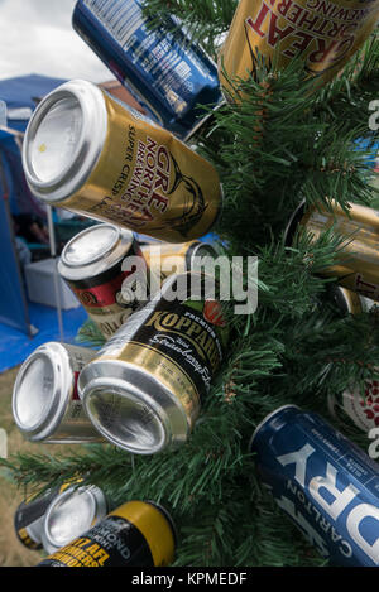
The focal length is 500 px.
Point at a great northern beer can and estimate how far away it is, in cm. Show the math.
Pixel: (116, 167)
Edge pixels: (30, 121), (215, 217)
Size in pixels = √((215 − 30)² + (217 − 121)²) = 208 px
True size ≈ 11.2 cm
Distance = focal length × true size / size in pixels = 500 × 11.2 / 208 = 26.9 cm
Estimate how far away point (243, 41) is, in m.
0.263
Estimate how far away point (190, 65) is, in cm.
33.4
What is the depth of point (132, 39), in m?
0.329
